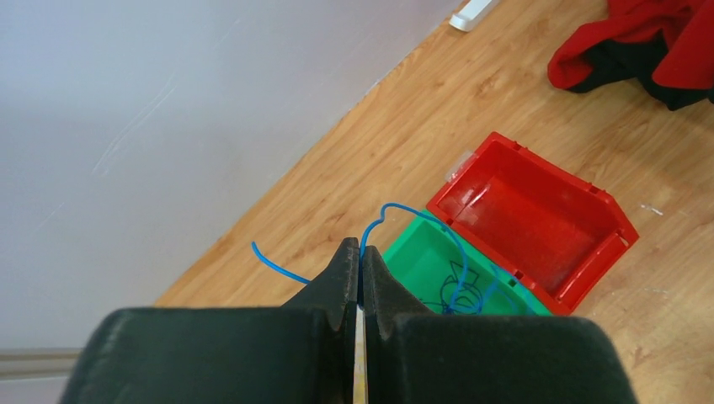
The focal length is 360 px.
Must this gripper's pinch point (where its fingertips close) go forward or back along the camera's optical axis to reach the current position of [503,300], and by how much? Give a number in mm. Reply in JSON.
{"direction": "forward", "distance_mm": 272}

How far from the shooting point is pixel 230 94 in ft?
1.546

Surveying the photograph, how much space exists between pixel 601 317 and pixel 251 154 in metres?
0.497

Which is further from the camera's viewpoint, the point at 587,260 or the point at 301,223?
the point at 301,223

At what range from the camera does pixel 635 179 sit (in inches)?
16.28

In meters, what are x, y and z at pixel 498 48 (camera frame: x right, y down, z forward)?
(0.203, -0.236, 0.542)

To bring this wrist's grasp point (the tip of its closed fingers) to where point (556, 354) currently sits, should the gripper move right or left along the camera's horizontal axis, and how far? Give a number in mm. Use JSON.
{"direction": "right", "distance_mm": 18}

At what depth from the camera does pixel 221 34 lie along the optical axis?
41.6 cm

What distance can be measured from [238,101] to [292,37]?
0.110 metres

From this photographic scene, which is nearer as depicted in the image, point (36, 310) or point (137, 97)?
point (137, 97)

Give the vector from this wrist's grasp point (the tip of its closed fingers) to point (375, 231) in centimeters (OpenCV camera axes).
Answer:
(1.9, 1.9, 36.9)

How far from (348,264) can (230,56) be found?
16.20 inches

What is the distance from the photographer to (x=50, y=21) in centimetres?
32.7

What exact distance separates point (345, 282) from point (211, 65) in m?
0.423

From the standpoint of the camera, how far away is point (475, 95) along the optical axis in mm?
531

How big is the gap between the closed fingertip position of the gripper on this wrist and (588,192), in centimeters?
30.9

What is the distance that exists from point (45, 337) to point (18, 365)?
1.71 inches

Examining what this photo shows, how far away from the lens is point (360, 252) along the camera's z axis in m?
0.131

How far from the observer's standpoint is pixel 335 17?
1.593ft

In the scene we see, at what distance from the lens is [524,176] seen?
432mm

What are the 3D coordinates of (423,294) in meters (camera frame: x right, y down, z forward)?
(0.076, 0.112, 0.459)

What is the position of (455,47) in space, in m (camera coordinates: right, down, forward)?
(0.147, -0.251, 0.573)

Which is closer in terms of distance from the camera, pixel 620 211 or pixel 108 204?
pixel 620 211

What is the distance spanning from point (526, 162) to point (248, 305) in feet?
1.439

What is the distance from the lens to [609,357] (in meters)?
0.033

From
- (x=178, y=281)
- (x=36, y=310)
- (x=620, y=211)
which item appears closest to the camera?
(x=620, y=211)

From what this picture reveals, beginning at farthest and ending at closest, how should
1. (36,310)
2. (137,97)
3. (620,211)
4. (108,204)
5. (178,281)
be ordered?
(178,281) → (36,310) → (108,204) → (137,97) → (620,211)
